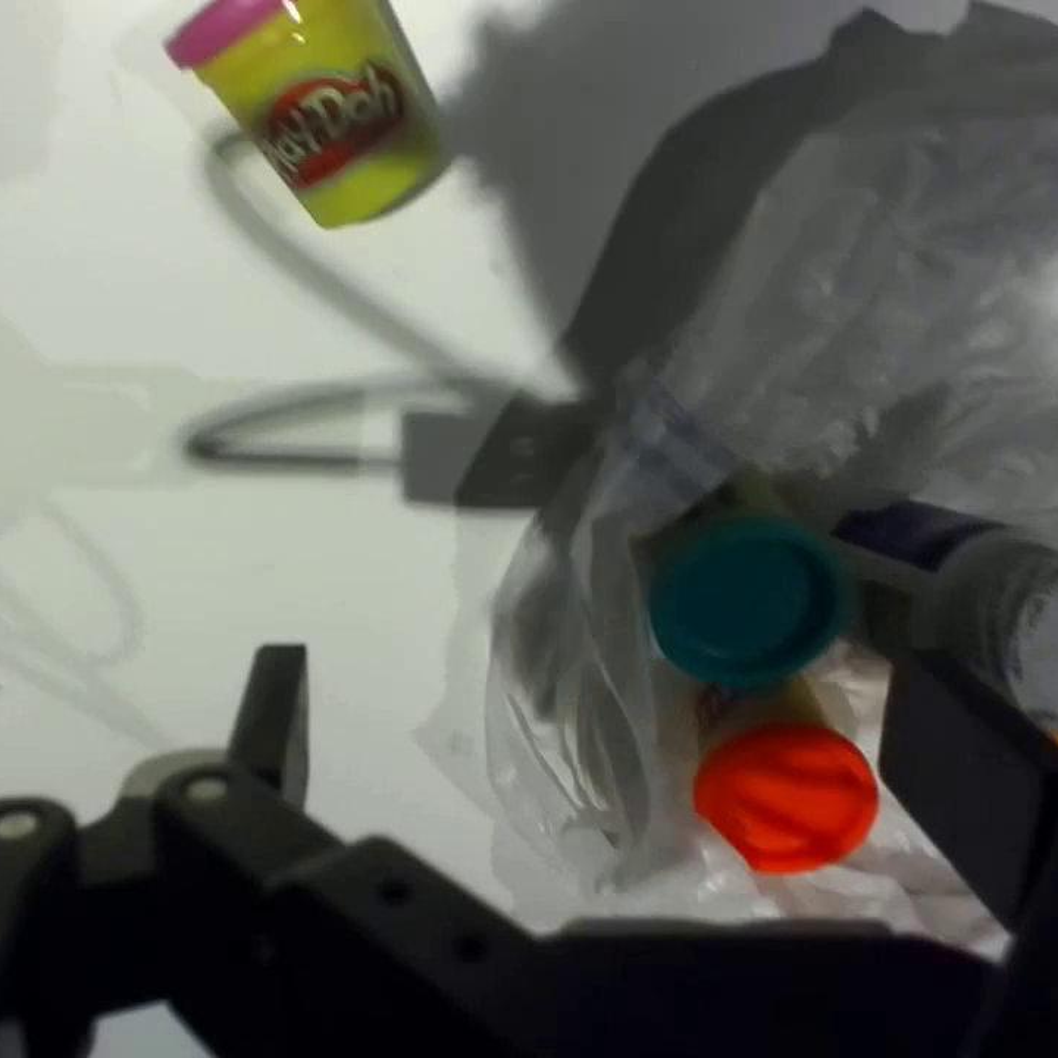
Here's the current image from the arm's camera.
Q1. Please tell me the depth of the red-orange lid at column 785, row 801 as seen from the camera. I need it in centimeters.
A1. 31.0 cm

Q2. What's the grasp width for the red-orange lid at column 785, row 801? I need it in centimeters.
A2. 5.2 cm

